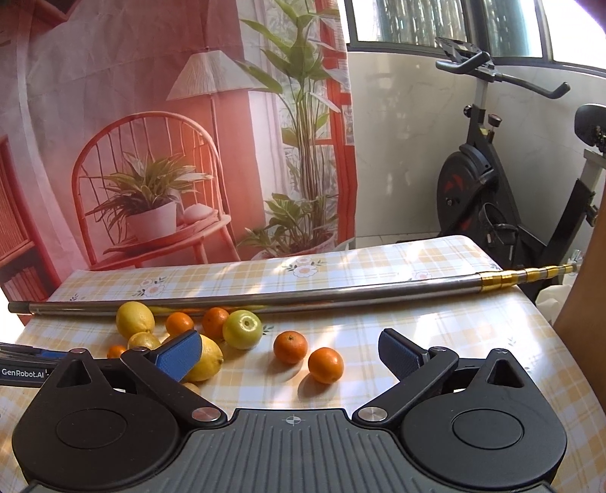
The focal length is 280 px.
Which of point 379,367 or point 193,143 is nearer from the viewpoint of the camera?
point 379,367

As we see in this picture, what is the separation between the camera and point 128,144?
55.7cm

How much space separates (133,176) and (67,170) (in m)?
0.182

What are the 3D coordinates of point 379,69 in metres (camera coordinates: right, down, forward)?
(0.417, -0.916, 1.043)

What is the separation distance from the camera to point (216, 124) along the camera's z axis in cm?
65.9

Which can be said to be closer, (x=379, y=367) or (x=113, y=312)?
(x=379, y=367)

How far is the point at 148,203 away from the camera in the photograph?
64.9 cm

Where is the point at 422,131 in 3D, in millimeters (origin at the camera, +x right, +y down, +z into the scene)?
(653, -660, 1175)

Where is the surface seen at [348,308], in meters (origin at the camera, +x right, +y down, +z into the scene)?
(0.077, 0.056, 0.367)

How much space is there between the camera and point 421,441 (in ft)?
0.150

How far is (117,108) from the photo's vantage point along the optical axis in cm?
50.0

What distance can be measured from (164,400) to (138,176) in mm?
694

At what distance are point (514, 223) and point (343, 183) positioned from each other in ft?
2.048

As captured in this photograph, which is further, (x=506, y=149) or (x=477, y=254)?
(x=506, y=149)

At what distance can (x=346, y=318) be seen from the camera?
1.155ft

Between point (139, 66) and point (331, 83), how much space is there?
587mm

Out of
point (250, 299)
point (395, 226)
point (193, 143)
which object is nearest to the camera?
point (250, 299)

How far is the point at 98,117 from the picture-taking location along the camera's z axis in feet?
1.585

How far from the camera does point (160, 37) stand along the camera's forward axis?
0.466 meters

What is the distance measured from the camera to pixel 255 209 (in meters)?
0.849

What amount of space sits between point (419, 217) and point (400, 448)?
154.7 cm

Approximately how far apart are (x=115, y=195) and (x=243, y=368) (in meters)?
0.560

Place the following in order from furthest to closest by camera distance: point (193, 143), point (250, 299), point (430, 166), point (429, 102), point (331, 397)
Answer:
point (430, 166)
point (429, 102)
point (193, 143)
point (250, 299)
point (331, 397)
